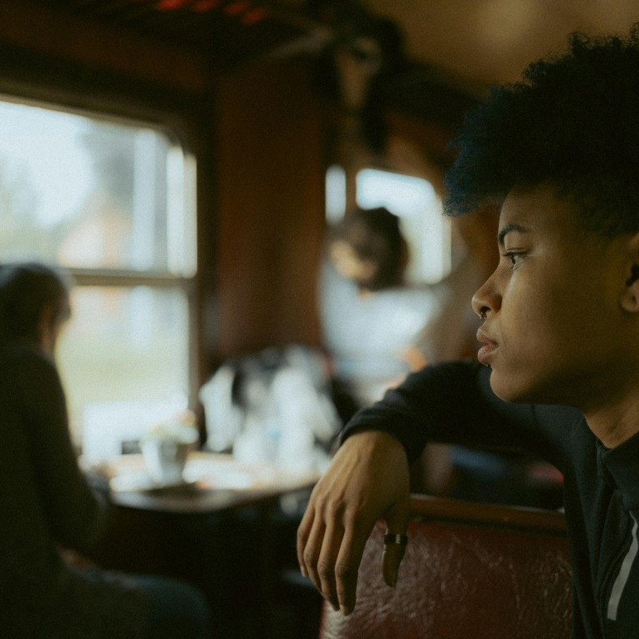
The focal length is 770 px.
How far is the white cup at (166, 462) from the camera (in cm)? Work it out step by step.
Edges: (141, 445), (191, 445)
Actual size: about 16.1 cm
Apparent size = 191 - 141 = 50 px
Depth = focal length * actual size / apparent size = 770 * 16.1 / 50 = 247.9 cm
